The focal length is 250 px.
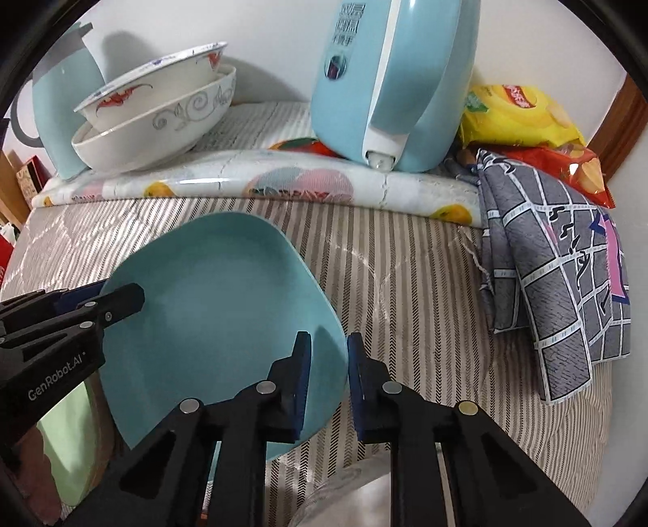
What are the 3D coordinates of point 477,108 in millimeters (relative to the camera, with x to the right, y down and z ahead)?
(155, -175, 181)

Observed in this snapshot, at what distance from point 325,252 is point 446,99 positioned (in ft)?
0.51

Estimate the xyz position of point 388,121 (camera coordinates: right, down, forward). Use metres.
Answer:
(0.038, -0.101, 0.137)

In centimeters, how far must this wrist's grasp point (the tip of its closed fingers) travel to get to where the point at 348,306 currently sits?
3.3

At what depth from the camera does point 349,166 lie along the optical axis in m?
0.17

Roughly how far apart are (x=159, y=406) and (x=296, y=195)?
0.17 metres

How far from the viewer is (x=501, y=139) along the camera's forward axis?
7.38 inches

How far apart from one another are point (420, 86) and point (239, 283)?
6.21 inches

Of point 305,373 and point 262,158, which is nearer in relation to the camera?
point 305,373

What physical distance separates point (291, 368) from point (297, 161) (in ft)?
0.48

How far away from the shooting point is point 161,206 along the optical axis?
176 millimetres

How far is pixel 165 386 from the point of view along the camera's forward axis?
0.12m

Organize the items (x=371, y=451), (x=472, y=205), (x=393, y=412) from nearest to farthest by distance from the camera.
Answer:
(x=393, y=412), (x=371, y=451), (x=472, y=205)

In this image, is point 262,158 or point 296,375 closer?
point 296,375

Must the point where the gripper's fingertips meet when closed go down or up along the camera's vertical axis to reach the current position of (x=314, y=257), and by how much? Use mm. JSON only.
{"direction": "up", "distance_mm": 49}

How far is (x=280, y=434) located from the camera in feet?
0.21

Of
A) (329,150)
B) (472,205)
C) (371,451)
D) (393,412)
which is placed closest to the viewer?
(393,412)

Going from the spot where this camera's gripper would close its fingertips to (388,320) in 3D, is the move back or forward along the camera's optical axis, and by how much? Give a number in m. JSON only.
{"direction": "forward", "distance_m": 0.024}

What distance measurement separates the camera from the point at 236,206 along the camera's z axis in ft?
0.59

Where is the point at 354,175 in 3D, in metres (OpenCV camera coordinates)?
(0.018, -0.072, 0.168)

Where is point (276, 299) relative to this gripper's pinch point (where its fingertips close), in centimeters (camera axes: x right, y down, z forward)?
(-3.4, -2.2, 2.4)

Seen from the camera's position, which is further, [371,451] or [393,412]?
[371,451]

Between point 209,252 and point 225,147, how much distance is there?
0.13 metres

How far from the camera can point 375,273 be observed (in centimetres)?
16.6

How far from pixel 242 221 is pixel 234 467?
0.13 meters

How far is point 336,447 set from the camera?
0.383ft

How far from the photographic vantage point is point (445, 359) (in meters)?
0.14
